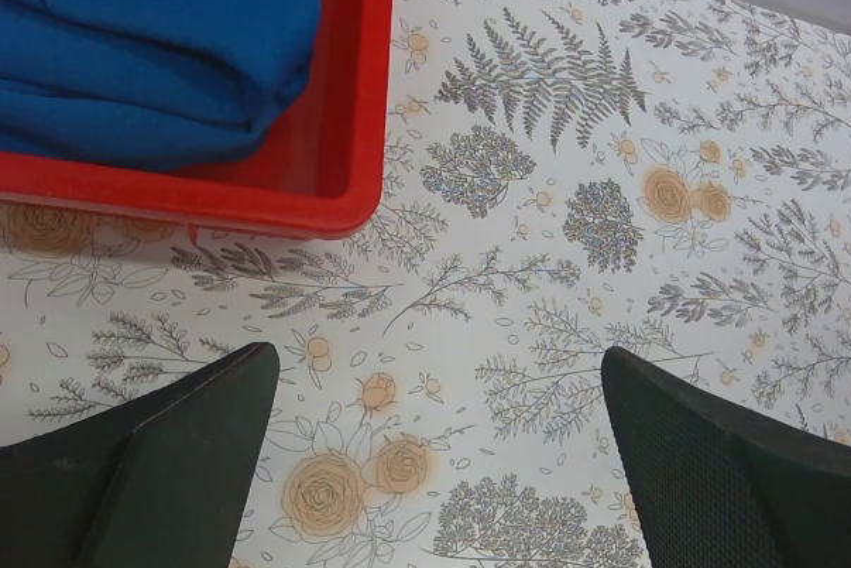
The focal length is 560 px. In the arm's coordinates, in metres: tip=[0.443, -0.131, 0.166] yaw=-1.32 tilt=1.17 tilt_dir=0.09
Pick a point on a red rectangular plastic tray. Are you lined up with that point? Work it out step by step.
Red rectangular plastic tray: at (312, 184)
Where the gripper would land if lowered straight down: (338, 396)
Offset right in the image ~ -0.021 m
Offset up in the image ~ 0.109 m
Image right, in the arm's axes = (cos(yaw), sin(yaw)) = (cos(-1.32), sin(-1.32)) = (0.248, -0.969)
Image up, in the arm's axes = (-sin(yaw), cos(yaw)) = (0.969, 0.248)
Move = offset right * image right + offset up * image up = -0.021 * (0.248, -0.969) + 0.109 * (0.969, 0.248) = (0.100, 0.047) m
New position = tip + move = (0.443, -0.131) + (0.100, 0.047) = (0.543, -0.084) m
Length of the move = sqrt(0.100**2 + 0.047**2) = 0.110 m
Lined up (within 0.02 m)? 0.110 >= 0.02, so no
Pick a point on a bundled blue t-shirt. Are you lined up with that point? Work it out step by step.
Bundled blue t-shirt: at (158, 60)
Where the gripper would land if lowered straight down: (338, 396)
Offset right in the image ~ -0.090 m
Offset up in the image ~ 0.120 m
Image right, in the arm's axes = (cos(yaw), sin(yaw)) = (cos(-1.32), sin(-1.32)) = (0.248, -0.969)
Image up, in the arm's axes = (-sin(yaw), cos(yaw)) = (0.969, 0.248)
Move = offset right * image right + offset up * image up = -0.090 * (0.248, -0.969) + 0.120 * (0.969, 0.248) = (0.094, 0.117) m
New position = tip + move = (0.443, -0.131) + (0.094, 0.117) = (0.537, -0.014) m
Length of the move = sqrt(0.094**2 + 0.117**2) = 0.150 m
Lined up (within 0.02 m)? 0.150 >= 0.02, so no
